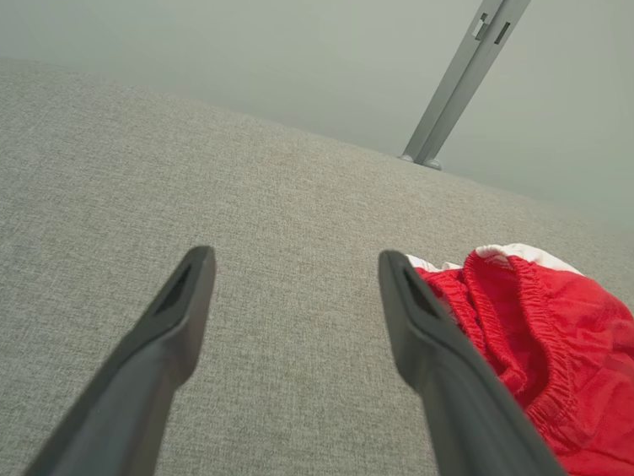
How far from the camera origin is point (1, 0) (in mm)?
491

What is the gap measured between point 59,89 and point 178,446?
305 millimetres

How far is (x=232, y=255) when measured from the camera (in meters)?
0.245

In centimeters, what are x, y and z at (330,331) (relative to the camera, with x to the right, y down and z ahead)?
(0.8, 5.2, 23.0)

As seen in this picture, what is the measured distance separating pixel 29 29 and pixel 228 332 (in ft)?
1.872

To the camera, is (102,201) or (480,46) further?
(480,46)

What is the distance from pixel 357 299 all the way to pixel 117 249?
0.470 feet

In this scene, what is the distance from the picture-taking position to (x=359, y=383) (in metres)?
0.213

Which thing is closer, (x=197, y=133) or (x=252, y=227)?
(x=252, y=227)

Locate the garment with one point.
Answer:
(579, 372)

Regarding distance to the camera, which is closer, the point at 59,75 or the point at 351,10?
the point at 59,75

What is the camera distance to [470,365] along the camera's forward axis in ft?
0.258

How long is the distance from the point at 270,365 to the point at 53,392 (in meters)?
0.095

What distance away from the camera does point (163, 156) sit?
0.298m

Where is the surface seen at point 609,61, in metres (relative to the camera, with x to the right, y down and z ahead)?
(0.474, -0.287, 0.690)

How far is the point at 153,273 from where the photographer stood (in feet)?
0.710

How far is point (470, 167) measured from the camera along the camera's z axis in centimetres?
81.2

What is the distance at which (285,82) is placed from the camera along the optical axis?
2.101 feet
